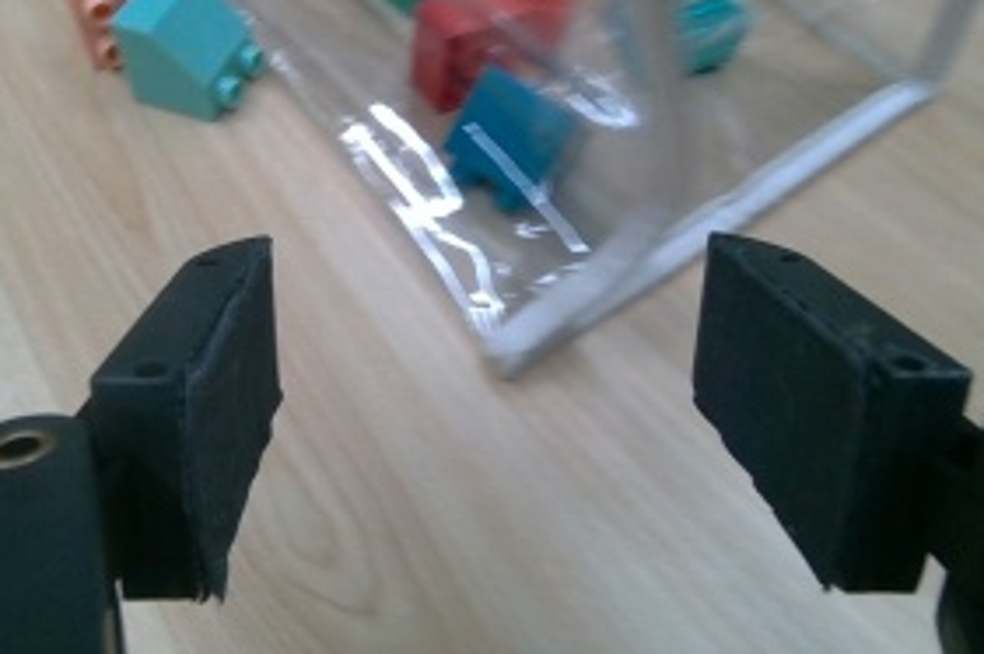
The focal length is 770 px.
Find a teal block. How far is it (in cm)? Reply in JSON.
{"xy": [194, 57], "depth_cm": 22.7}
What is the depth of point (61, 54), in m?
0.26
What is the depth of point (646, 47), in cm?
12.1
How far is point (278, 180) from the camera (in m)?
0.23
